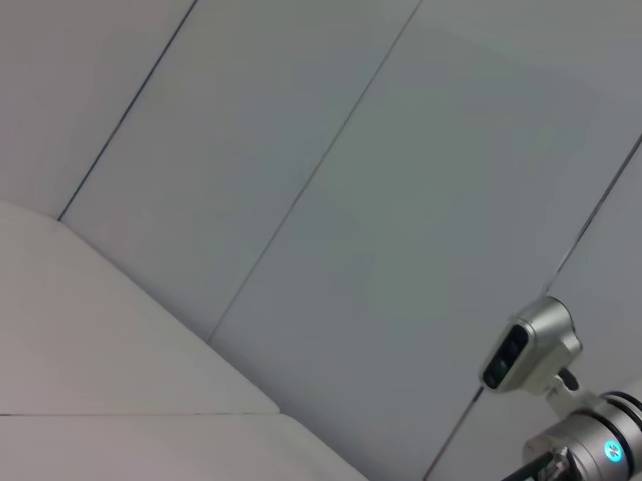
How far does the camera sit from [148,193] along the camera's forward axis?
1097 millimetres

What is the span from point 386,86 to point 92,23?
493 millimetres

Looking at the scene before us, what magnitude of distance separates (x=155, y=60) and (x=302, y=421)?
0.706 meters

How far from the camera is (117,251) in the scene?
1.097 metres

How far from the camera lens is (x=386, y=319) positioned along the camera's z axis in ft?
2.908

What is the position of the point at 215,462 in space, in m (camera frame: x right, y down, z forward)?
(-0.094, 0.206, 0.580)

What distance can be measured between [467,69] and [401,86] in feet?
0.332

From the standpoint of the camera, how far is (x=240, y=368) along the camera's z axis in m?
0.960

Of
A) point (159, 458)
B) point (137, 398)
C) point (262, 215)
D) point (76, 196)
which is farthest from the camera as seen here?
point (76, 196)

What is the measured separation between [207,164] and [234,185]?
7.0cm

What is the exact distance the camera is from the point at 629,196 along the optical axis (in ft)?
2.604

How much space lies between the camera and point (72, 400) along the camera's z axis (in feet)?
1.742

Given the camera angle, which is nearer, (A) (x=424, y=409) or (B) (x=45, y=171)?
(A) (x=424, y=409)

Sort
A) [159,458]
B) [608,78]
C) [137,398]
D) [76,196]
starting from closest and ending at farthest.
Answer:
[159,458], [137,398], [608,78], [76,196]

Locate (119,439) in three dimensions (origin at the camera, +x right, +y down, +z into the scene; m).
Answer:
(-0.162, 0.162, 0.514)

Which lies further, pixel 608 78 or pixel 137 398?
pixel 608 78

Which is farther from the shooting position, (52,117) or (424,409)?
(52,117)

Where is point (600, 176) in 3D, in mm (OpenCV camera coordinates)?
(376, -90, 813)

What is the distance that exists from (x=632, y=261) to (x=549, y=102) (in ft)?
0.806

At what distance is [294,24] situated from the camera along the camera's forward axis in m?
1.053

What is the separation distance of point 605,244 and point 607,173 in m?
0.094

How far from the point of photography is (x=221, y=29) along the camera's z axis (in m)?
1.108

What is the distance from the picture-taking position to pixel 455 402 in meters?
0.825
